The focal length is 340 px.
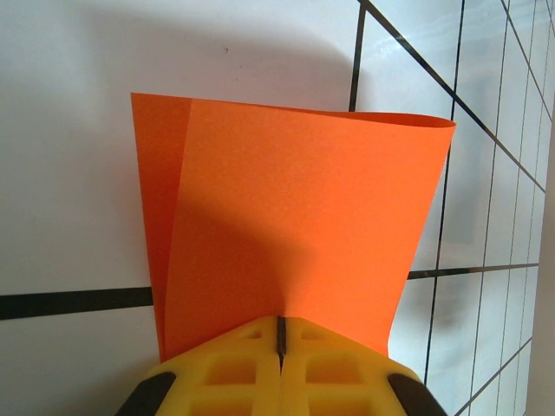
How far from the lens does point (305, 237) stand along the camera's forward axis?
3.61 inches

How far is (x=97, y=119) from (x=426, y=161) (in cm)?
9.4

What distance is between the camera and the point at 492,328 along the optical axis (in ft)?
0.968

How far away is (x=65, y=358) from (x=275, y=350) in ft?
0.130

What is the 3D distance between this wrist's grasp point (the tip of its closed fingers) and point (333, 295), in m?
0.021

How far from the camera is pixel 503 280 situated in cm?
31.4

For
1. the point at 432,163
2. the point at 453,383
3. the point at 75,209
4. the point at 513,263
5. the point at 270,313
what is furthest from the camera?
the point at 513,263

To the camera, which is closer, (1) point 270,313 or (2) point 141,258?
(2) point 141,258

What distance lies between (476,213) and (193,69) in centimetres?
22.8

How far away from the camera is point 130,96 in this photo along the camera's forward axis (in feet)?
0.219

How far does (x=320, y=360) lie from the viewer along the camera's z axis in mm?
71

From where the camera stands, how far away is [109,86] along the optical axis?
0.064 m

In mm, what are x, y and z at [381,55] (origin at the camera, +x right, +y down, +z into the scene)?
(41, -60, 133)

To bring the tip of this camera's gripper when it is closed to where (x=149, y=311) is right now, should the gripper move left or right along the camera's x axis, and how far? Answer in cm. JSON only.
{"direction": "left", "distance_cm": 2.8}

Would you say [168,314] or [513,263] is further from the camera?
[513,263]

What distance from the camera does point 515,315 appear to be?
1.204 ft

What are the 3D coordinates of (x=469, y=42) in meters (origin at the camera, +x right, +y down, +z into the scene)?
(0.117, -0.101, 0.206)

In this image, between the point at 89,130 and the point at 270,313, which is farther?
the point at 270,313

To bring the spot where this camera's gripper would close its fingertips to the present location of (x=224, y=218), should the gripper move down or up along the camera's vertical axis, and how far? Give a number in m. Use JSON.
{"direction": "up", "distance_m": 0.032}

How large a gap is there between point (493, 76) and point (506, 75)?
0.043 m

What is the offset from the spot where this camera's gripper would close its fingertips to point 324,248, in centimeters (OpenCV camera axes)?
(1.2, -2.3, 0.3)

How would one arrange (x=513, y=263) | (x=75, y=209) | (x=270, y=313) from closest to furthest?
(x=75, y=209)
(x=270, y=313)
(x=513, y=263)

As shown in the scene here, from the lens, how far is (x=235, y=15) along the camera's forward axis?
83mm

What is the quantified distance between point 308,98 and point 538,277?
535 millimetres

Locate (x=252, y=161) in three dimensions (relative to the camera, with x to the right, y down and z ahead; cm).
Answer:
(-0.5, -1.1, 7.7)

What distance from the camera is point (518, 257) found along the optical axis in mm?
359
